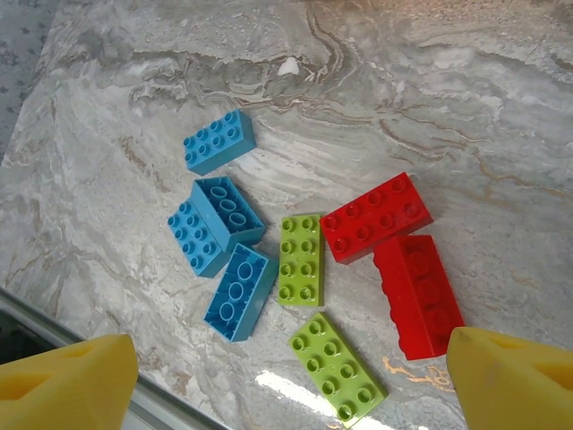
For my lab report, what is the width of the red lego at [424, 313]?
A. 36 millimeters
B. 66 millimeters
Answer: A
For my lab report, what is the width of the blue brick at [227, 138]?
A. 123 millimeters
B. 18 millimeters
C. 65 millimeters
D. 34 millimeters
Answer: D
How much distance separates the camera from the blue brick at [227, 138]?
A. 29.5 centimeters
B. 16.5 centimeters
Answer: A
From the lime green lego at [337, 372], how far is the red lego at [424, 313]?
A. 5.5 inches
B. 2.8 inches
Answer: B
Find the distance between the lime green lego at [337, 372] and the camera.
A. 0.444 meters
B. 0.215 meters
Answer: B
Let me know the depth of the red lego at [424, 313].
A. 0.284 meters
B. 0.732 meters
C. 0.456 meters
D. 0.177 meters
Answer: D
